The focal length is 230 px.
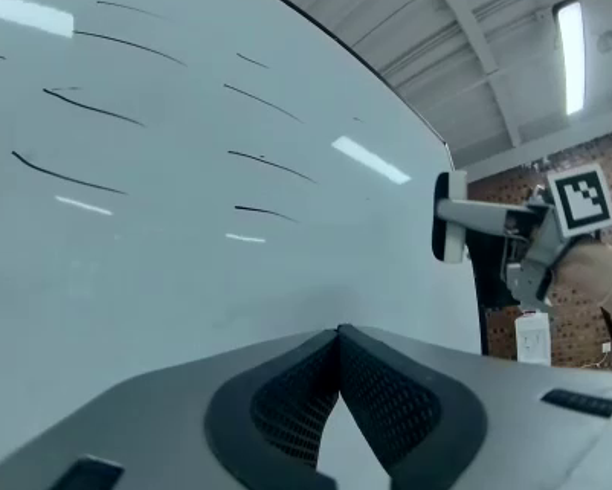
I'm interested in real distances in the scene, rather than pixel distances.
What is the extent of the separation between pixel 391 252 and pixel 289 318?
0.19 meters

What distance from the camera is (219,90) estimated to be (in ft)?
0.64

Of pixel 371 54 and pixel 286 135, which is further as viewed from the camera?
pixel 371 54

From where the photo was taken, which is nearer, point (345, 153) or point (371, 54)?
point (345, 153)

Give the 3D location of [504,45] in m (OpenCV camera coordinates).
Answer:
(1.329, -1.360, 0.877)

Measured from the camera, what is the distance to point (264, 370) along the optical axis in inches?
3.00

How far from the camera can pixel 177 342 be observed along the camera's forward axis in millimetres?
145

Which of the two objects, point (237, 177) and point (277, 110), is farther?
point (277, 110)

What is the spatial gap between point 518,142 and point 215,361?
9.696 ft

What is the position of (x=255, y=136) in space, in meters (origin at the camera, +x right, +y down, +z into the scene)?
(-0.052, -0.107, 0.214)

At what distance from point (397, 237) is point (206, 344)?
28.9 centimetres

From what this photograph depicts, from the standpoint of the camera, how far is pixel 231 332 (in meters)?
0.17

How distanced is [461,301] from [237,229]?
52.6 centimetres

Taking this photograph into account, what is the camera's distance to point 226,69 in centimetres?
20.4

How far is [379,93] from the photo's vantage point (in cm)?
42.0

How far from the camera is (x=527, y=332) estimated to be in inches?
52.58

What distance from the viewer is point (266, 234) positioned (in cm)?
20.4
